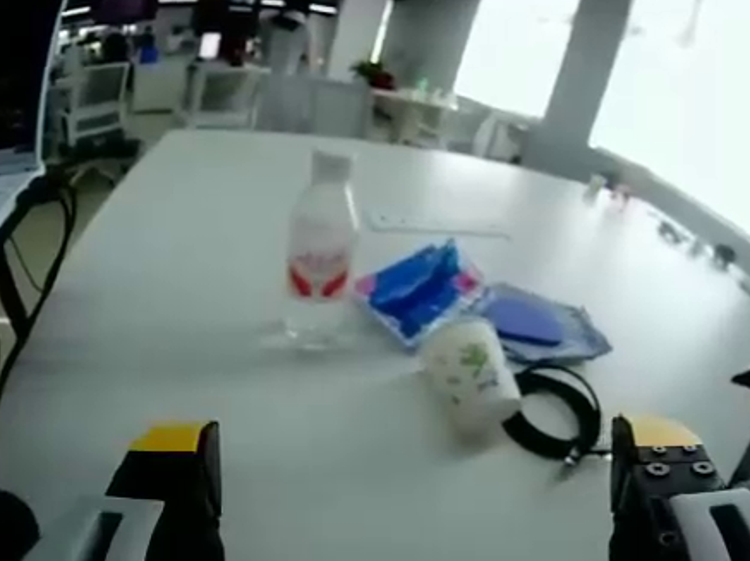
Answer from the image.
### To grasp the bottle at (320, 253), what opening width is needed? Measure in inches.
1.9

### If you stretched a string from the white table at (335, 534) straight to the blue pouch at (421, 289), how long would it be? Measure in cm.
25.6

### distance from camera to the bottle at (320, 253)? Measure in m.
0.264

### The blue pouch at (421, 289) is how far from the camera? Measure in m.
0.384

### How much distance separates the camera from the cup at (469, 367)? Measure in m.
0.274

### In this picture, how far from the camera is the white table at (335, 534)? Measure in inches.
7.2

